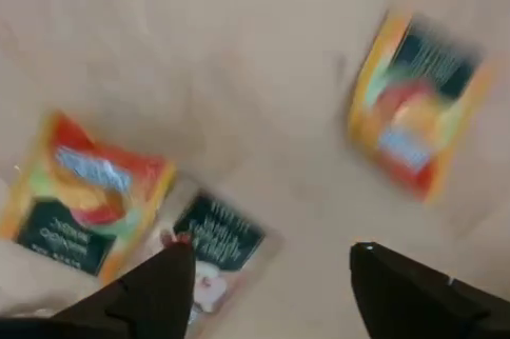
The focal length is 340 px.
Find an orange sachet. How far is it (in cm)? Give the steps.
Location: (81, 200)
Opposite edges: (22, 169), (150, 229)
Apparent span = sqrt((150 - 22)^2 + (229 - 169)^2) = 141 px
True span: about 6.7 cm
Depth = focal length * true span / apparent span = 340 * 6.7 / 141 = 16.2 cm
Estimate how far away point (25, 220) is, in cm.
16.7
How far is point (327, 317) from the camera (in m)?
0.209
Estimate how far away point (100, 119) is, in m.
0.162
